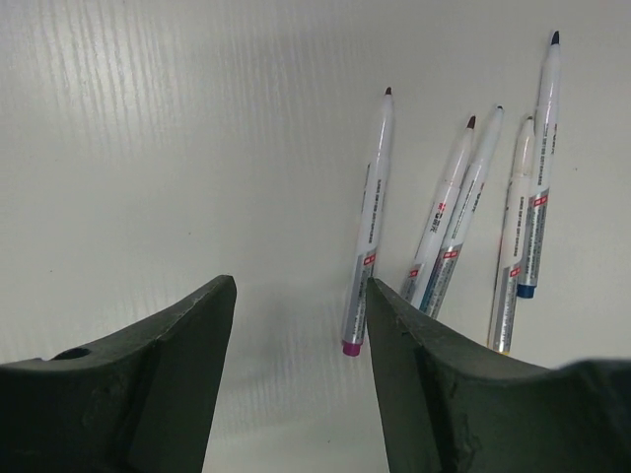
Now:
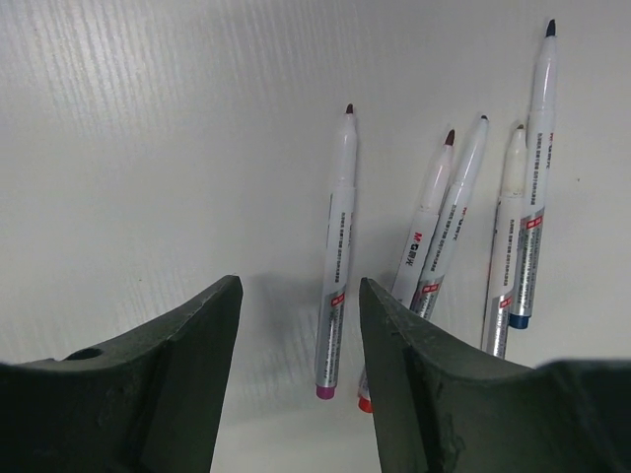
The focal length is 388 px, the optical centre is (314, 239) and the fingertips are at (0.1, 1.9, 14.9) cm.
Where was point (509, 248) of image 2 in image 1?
[519, 222]
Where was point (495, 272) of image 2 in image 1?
[506, 244]
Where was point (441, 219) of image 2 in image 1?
[461, 192]
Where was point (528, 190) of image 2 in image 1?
[536, 172]
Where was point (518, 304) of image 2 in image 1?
[525, 275]
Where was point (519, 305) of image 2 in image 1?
[526, 276]
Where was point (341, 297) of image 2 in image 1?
[373, 257]
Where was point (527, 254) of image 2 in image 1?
[534, 229]
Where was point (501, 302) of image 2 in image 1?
[511, 271]
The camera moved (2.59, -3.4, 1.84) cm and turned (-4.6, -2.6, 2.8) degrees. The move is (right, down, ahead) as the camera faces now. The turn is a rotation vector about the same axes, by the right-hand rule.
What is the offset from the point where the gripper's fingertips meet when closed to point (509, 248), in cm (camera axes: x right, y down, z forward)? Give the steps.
In image 1: (519, 222)
Lens distortion: small
Corrected for the turn = (519, 222) rotated by (4.6, 2.6, -2.8) degrees = (542, 179)
Parallax in y = 179 - 248 = -69 px
Pixels from centre = 179 - 239 = -60 px
Depth = (focal length * move down - pixels from centre * move ahead) / parallax = (388 * (-3.4) - (-60) * 1.84) / (-69) = (-1319.2 - (-110.4)) / (-69) = -1208.8 / (-69) = 17.5 cm
Right of the camera = (x - centre x) * depth / focal length = (509 - 314) * 17.5 / 388 = 8.8 cm
Down from the camera = (y - centre y) * depth / focal length = (248 - 239) * 17.5 / 388 = 0.4 cm
Offset = (right, down, depth) - fingertips = (8.8, 0.4, 17.5) - (0.1, 1.9, 14.9) = (8.7, -1.5, 2.6) cm
Between the fingers? no
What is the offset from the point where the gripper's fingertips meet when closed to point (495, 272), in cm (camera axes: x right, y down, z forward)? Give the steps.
In image 1: (506, 244)
Lens distortion: small
Corrected for the turn = (506, 244) rotated by (4.6, 2.6, -2.8) degrees = (528, 202)
Parallax in y = 202 - 272 = -70 px
Pixels from centre = 202 - 239 = -37 px
Depth = (focal length * move down - pixels from centre * move ahead) / parallax = (388 * (-3.4) - (-37) * 1.84) / (-70) = (-1319.2 - (-68.08)) / (-70) = -1251.12 / (-70) = 17.9 cm
Right of the camera = (x - centre x) * depth / focal length = (495 - 314) * 17.9 / 388 = 8.4 cm
Down from the camera = (y - centre y) * depth / focal length = (272 - 239) * 17.9 / 388 = 1.5 cm
Offset = (right, down, depth) - fingertips = (8.4, 1.5, 17.9) - (0.1, 1.9, 14.9) = (8.3, -0.4, 3.0) cm
Between the fingers? no
